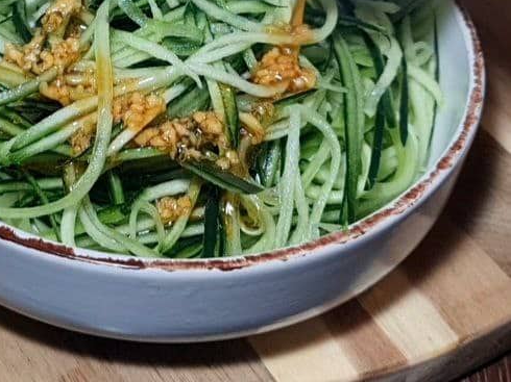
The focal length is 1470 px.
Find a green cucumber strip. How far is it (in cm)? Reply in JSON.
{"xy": [350, 125], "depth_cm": 45.6}
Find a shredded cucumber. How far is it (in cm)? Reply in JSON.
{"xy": [156, 81], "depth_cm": 44.0}
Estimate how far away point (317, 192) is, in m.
0.456
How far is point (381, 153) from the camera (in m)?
0.464
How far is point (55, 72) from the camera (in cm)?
43.5
